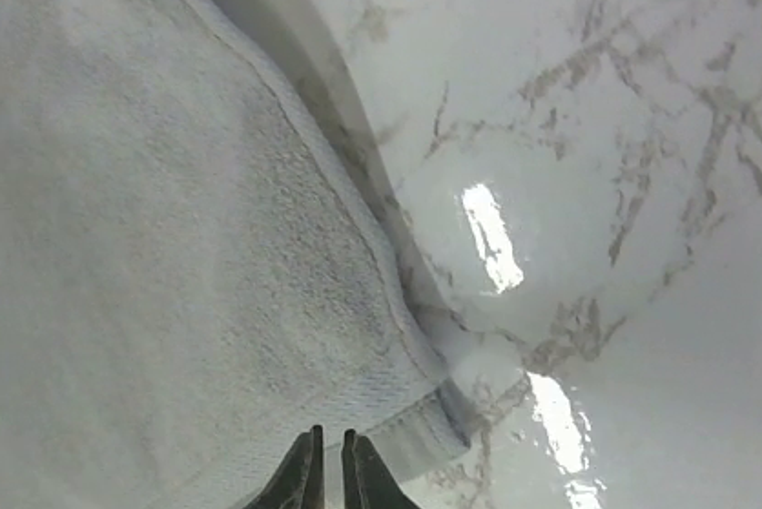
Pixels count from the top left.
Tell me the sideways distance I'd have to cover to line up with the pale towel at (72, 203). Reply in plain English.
To line the gripper up with the pale towel at (72, 203), it needs to move 8 centimeters left.
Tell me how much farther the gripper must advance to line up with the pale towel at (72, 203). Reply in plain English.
The remaining forward travel before the fingers are even with the pale towel at (72, 203) is 10 centimeters.
